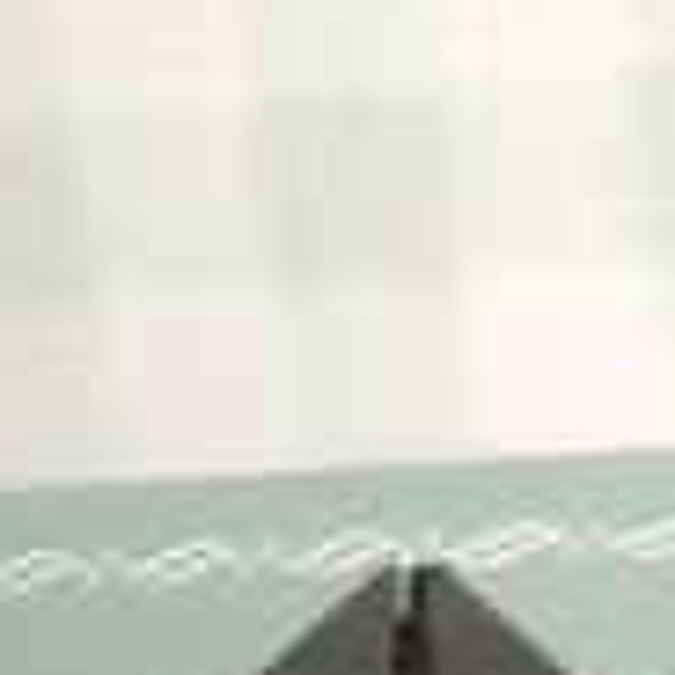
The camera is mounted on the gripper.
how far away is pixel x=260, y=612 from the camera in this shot about 38.4 cm
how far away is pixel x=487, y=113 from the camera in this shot about 36.4 cm
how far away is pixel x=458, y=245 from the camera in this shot about 36.8 cm
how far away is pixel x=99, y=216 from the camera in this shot about 37.9 cm
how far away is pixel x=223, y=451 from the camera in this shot about 38.2 cm
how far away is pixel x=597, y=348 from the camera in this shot about 36.6 cm
